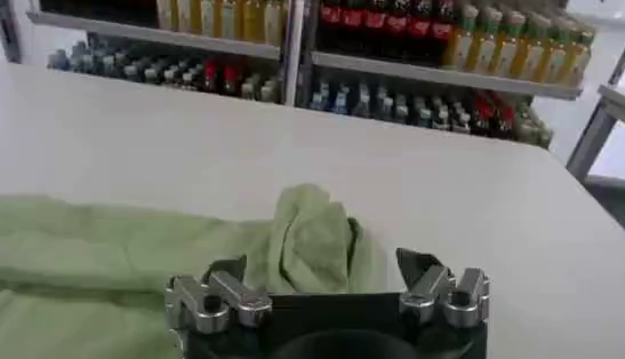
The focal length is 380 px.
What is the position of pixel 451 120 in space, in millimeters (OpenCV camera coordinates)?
(500, -211, 1353)

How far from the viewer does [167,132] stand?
49.1 centimetres

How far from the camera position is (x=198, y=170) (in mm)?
419

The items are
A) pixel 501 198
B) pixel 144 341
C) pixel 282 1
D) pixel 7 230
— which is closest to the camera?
pixel 144 341

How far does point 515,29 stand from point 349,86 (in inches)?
23.10

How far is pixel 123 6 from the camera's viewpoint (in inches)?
50.05

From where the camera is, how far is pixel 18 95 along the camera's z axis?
53.5 cm

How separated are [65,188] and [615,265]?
536 millimetres

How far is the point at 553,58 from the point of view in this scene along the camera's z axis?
3.917 feet

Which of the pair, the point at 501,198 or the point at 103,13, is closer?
the point at 501,198

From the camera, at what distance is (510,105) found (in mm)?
1409

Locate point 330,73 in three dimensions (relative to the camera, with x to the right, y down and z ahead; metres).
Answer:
(0.073, -0.418, 1.505)

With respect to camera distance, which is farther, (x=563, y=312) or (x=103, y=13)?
(x=103, y=13)

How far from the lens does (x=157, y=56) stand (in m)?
1.52

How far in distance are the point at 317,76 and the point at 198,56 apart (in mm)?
493

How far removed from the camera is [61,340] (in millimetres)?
229

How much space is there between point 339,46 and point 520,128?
701 millimetres

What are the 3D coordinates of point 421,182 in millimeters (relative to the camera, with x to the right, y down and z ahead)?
(131, 3, 454)

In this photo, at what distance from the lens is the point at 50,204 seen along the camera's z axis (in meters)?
0.33

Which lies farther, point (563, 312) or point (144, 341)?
point (563, 312)

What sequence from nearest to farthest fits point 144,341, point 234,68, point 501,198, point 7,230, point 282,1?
point 144,341 → point 7,230 → point 501,198 → point 282,1 → point 234,68

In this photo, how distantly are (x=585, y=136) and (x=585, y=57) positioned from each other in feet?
0.85

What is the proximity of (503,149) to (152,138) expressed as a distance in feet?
1.62
